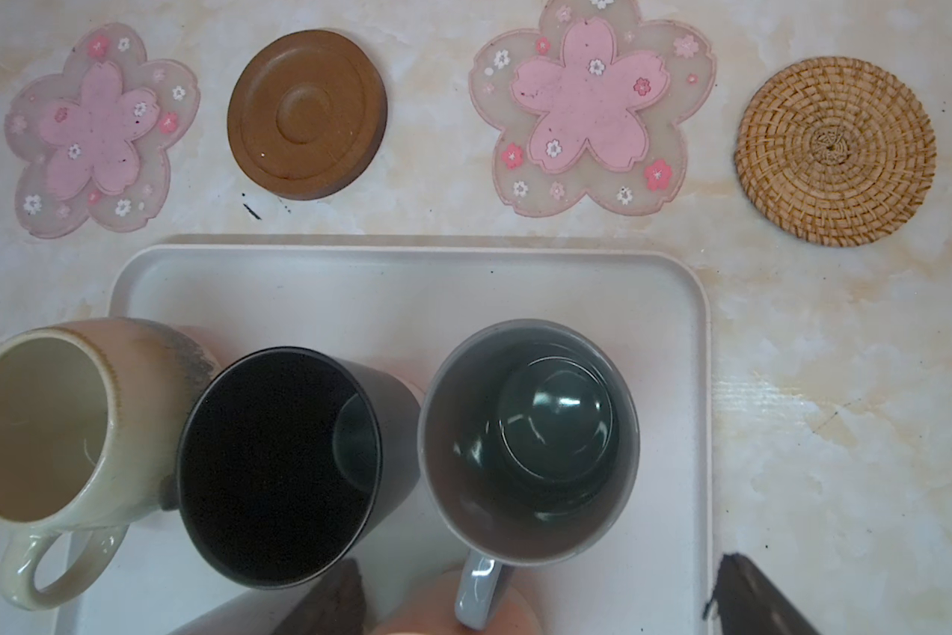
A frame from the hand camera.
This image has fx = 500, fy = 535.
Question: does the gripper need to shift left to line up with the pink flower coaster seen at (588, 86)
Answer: No

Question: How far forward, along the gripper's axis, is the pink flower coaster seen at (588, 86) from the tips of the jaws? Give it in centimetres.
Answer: About 27.9 cm

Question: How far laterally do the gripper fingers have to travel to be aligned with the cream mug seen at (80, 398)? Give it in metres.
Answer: 0.242 m to the left

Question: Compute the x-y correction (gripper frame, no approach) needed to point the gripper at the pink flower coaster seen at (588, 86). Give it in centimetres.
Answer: 3.6 cm to the right; 5.7 cm up

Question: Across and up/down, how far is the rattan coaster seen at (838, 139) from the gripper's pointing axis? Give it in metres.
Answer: 0.177 m to the right; 0.034 m up

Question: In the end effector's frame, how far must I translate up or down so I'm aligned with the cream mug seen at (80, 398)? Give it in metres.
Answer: 0.077 m down

